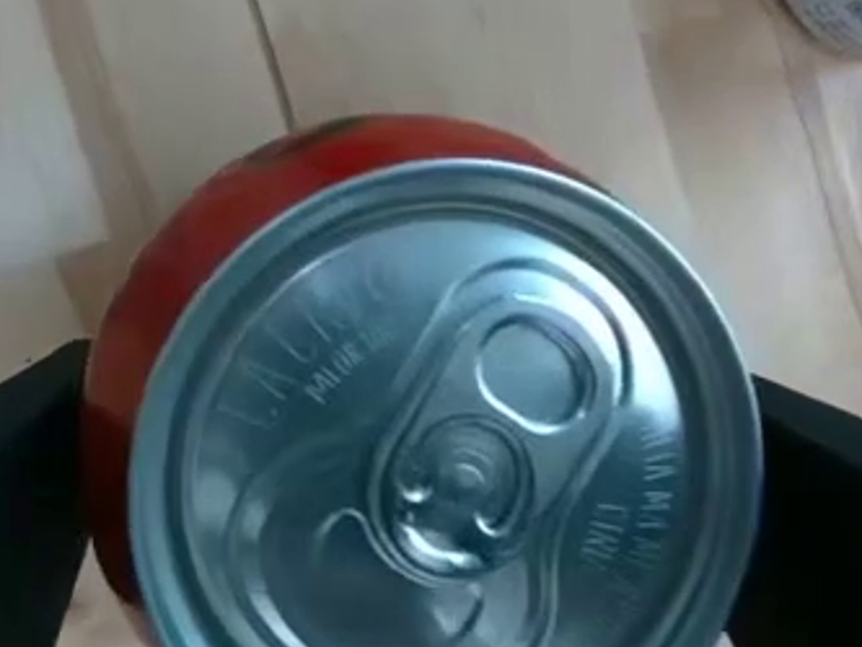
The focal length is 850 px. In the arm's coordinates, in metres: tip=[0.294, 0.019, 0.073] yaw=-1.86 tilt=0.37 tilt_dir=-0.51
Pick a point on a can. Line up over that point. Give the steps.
Can: pixel (428, 464)
Going straight down, the gripper lands at: (398, 384)
Offset right in the image: about -0.003 m
Offset up in the image: about -0.002 m
Image right, in the arm's axes = (cos(yaw), sin(yaw)) = (cos(-1.86), sin(-1.86)) = (-0.285, -0.958)
Image up, in the arm's axes = (-sin(yaw), cos(yaw)) = (0.958, -0.285)
Move = offset right * image right + offset up * image up = -0.003 * (-0.285, -0.958) + (-0.002) * (0.958, -0.285) = (-0.001, 0.003) m
New position = tip + move = (0.294, 0.019) + (-0.001, 0.003) = (0.293, 0.022) m
Length of the move = sqrt((-0.001)^2 + 0.003^2) = 0.003 m
Lined up before the move (within 0.02 m)? 0.003 < 0.02, so yes
